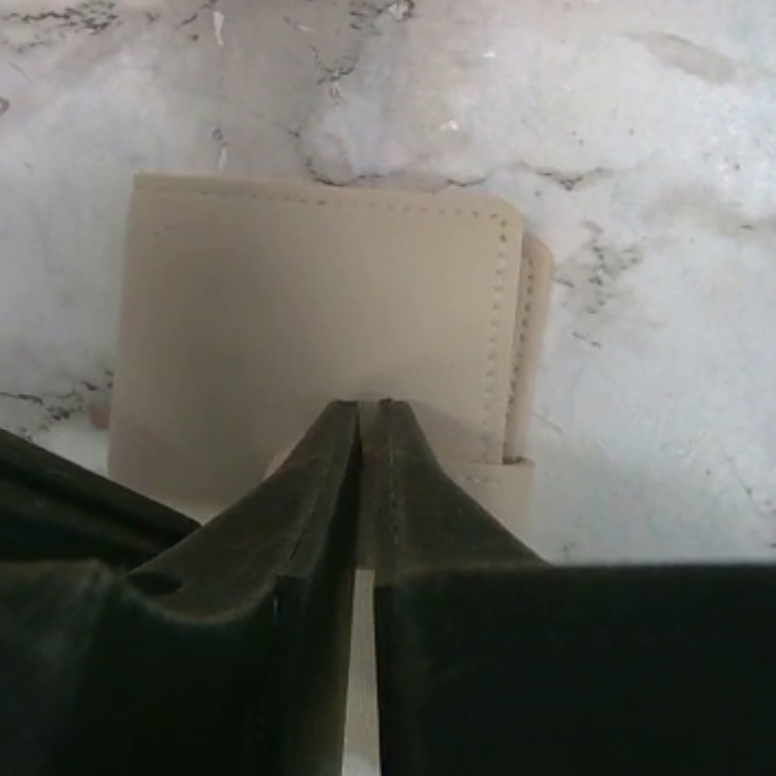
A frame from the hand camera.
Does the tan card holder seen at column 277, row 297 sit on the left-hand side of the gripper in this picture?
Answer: Yes.
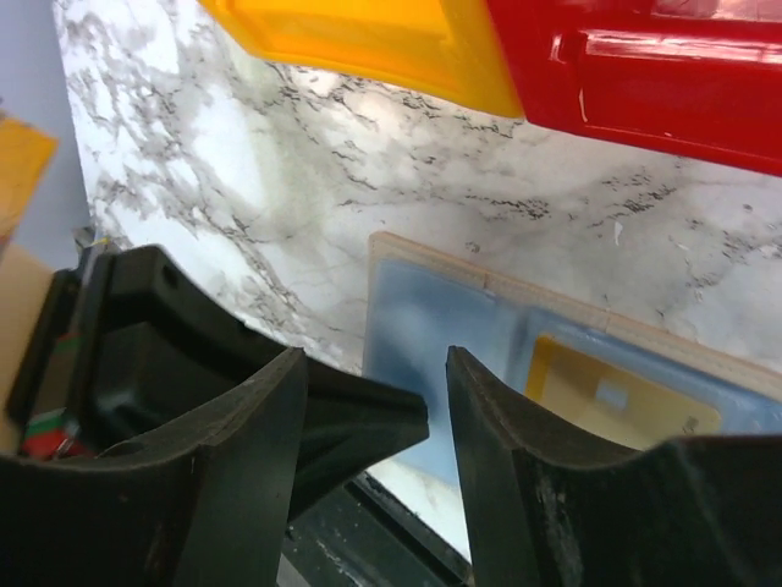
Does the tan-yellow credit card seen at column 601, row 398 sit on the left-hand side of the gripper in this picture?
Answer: No.
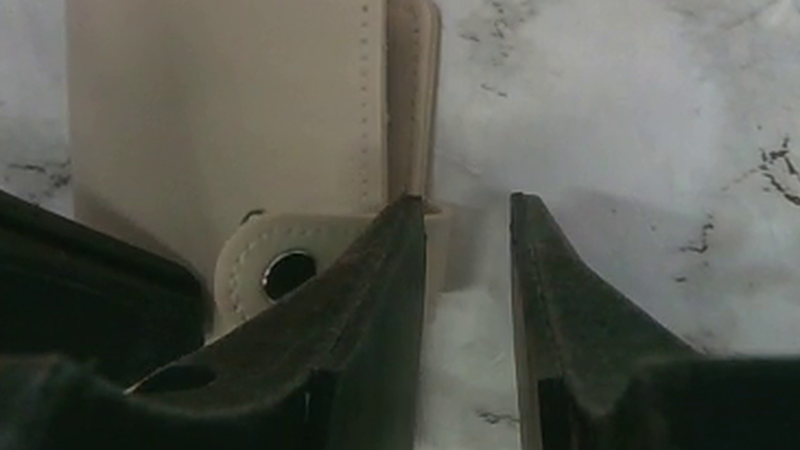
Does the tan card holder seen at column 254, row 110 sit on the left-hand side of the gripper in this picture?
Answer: Yes.
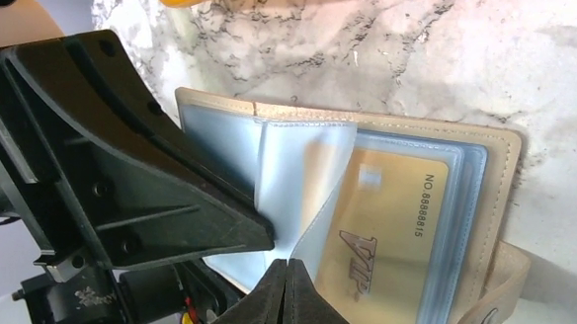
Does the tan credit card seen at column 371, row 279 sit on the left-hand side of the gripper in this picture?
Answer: No.
